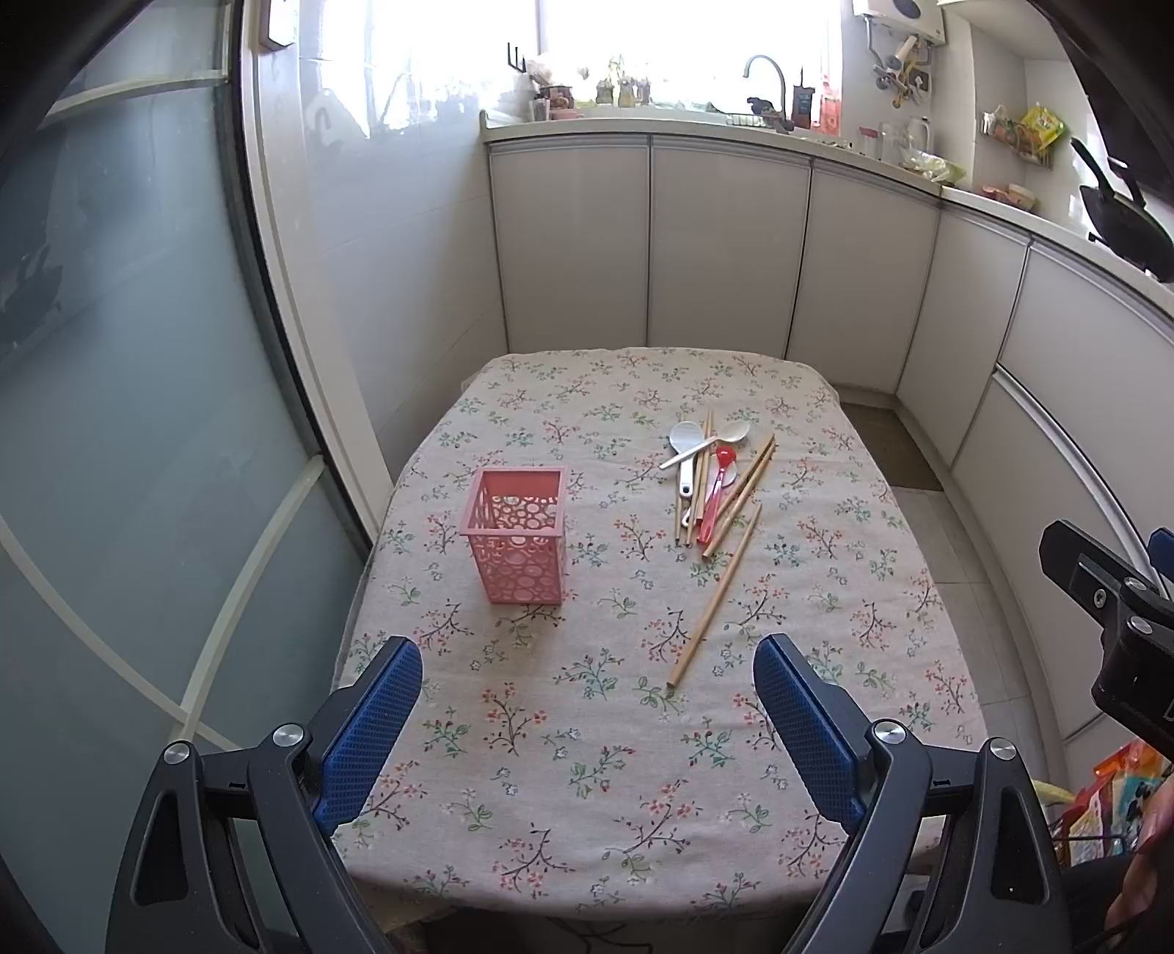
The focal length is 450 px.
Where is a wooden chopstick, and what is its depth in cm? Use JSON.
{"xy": [723, 584], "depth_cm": 40.7}
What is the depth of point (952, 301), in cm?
79.2
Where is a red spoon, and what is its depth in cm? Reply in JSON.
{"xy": [727, 455], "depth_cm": 55.1}
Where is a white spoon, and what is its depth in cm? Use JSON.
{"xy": [687, 435], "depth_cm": 56.8}
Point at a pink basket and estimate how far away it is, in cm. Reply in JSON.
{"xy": [536, 558], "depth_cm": 35.4}
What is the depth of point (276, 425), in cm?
31.2
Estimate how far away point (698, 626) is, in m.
0.378
